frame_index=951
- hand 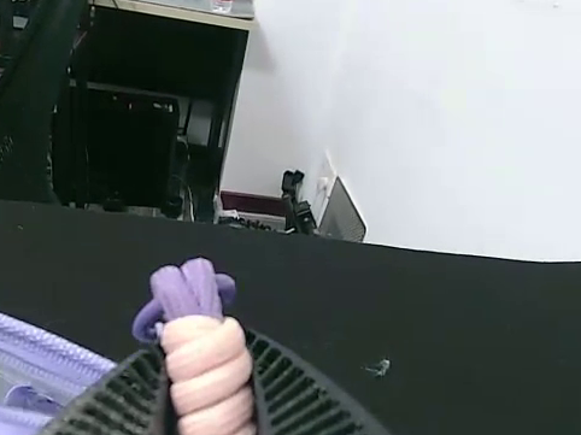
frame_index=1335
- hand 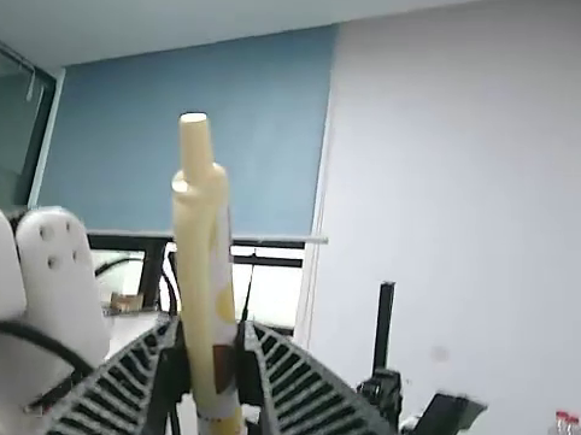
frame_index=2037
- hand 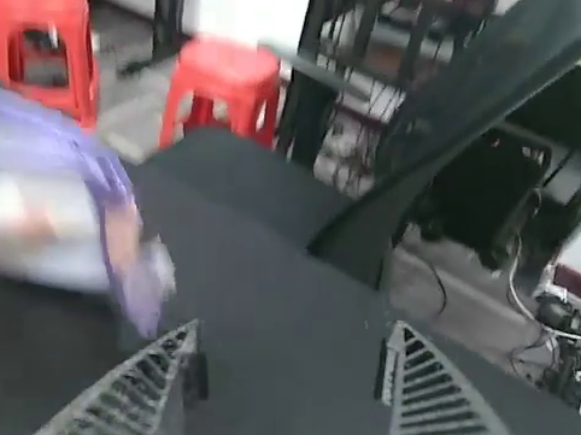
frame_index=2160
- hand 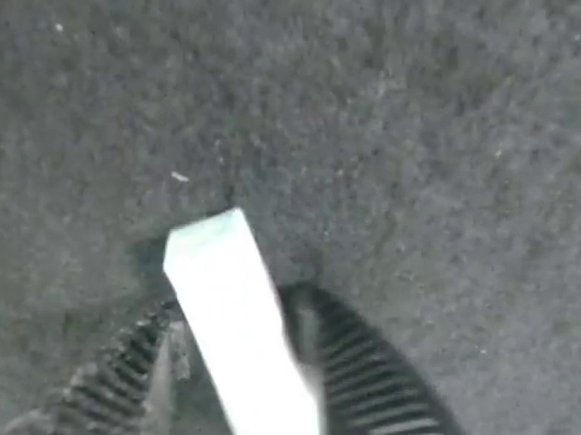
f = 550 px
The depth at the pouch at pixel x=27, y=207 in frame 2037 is 1.0 feet.
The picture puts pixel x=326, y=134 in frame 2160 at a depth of 0.4 feet.
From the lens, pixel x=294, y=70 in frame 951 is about 5.6 feet away.
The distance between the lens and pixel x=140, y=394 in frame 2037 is 0.3 feet.
